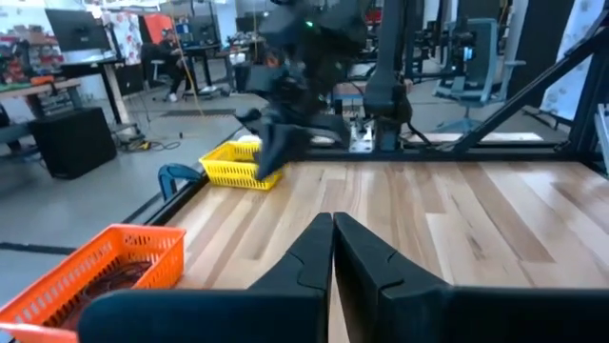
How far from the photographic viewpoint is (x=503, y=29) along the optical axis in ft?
12.093

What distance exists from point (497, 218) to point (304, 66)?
348 millimetres

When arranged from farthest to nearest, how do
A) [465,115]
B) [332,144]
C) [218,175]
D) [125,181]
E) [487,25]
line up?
1. [465,115]
2. [125,181]
3. [487,25]
4. [332,144]
5. [218,175]

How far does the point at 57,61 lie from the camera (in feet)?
11.672

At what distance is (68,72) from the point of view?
3517mm

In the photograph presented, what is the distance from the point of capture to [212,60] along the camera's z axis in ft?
17.544

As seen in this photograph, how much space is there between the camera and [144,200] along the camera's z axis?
247.6 centimetres

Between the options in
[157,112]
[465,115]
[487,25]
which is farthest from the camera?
[157,112]

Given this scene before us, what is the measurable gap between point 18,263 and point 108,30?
3475 millimetres

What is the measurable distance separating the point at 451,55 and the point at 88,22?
4170 mm

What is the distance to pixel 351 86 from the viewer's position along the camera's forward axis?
1619 mm

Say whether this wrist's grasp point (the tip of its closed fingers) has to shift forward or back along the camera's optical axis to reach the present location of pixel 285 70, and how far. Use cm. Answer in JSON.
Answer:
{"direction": "forward", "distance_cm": 25.3}

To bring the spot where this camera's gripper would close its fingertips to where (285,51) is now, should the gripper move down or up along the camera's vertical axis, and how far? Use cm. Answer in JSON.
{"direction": "up", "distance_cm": 17.2}

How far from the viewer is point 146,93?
5794 mm

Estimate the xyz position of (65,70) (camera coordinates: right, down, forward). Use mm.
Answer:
(-2759, -1190, 3486)

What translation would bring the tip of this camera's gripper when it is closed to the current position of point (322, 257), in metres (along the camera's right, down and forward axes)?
(-0.007, 0.000, -0.039)

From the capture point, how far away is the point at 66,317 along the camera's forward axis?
0.324m

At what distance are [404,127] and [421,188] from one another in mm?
208

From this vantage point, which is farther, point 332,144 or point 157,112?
point 157,112

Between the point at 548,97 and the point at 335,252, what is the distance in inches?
166.90

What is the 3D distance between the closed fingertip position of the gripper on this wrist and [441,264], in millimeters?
315

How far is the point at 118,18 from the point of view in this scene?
4208 mm

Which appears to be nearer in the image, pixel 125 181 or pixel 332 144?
pixel 332 144

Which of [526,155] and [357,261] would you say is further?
[526,155]

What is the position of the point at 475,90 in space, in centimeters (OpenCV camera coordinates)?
(152.8, -76.1, 277.1)

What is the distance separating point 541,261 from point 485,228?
77 mm

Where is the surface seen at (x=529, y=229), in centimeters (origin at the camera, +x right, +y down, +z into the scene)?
(30.4, 7.5, 41.7)
